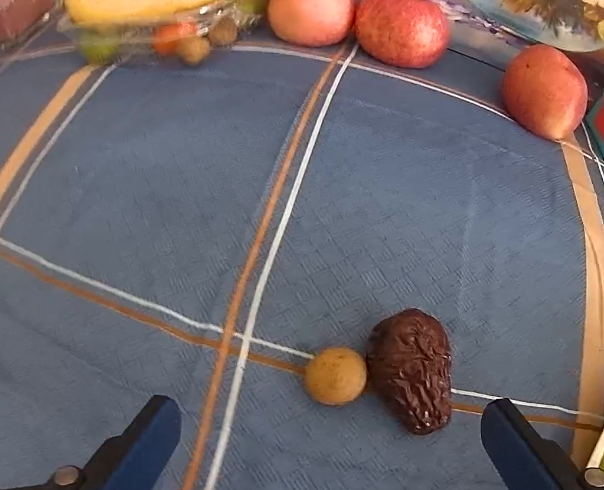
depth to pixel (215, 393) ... 15.1 cm.
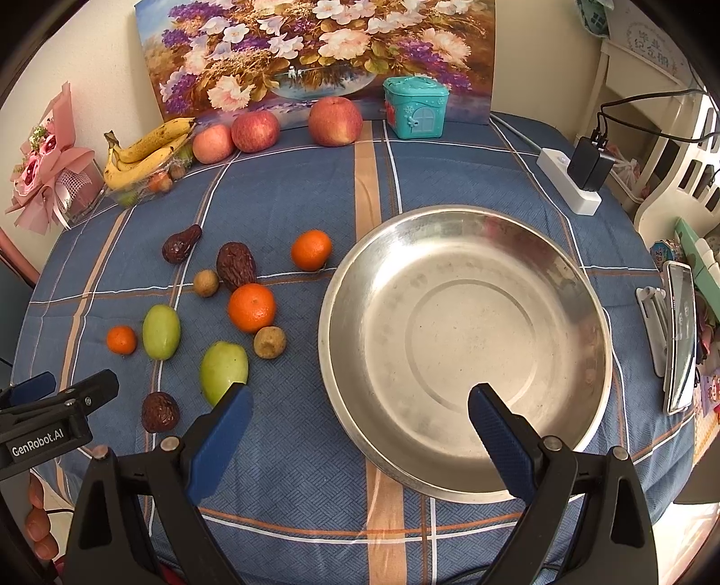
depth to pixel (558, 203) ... 26.5 cm.
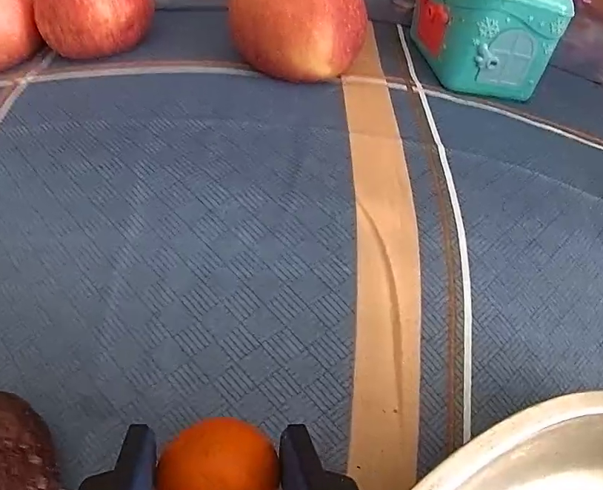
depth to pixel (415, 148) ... 21.4 cm.
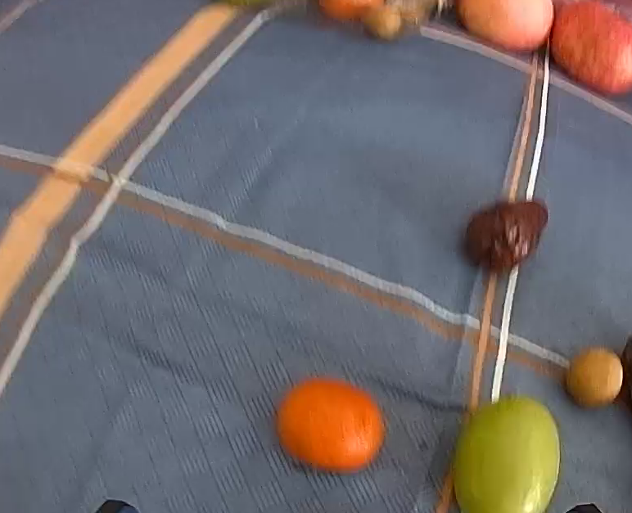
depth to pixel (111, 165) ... 29.1 cm.
